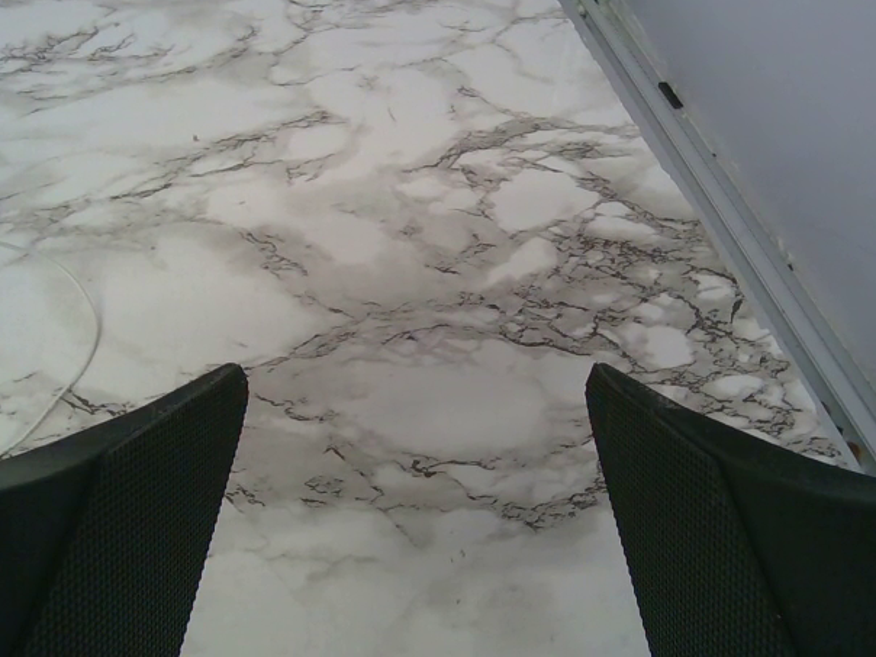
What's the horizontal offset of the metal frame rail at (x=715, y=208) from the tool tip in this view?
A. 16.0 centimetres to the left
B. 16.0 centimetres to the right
B
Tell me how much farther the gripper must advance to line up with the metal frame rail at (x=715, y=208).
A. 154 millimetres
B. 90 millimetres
A
